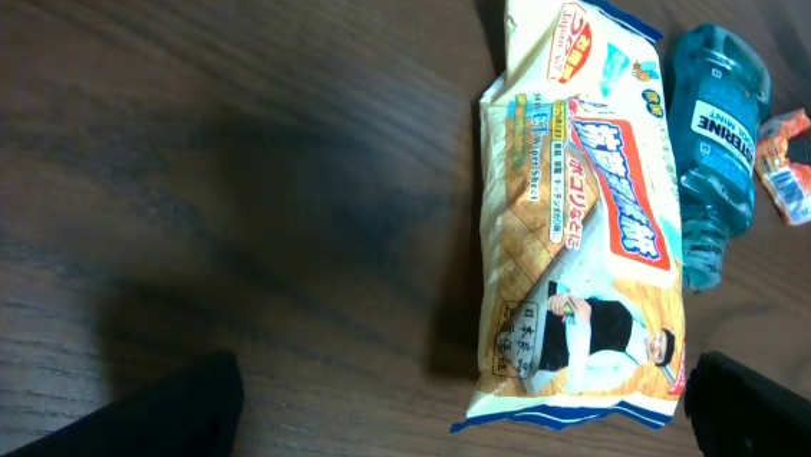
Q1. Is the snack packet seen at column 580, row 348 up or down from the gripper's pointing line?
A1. Go down.

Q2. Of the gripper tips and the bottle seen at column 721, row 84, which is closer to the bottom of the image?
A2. The gripper tips are nearer the bottom of the image than the bottle seen at column 721, row 84.

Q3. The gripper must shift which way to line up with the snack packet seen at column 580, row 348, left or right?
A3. From what I can see, right.

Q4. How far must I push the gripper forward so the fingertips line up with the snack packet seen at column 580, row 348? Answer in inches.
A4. Around 2.4 in forward.

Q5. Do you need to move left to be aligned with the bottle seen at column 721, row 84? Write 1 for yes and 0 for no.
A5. 0

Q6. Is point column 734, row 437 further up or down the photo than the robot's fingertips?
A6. Point column 734, row 437 is further down in the photo.

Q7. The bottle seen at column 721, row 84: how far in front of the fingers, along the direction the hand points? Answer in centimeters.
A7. The bottle seen at column 721, row 84 is 22.1 cm ahead.

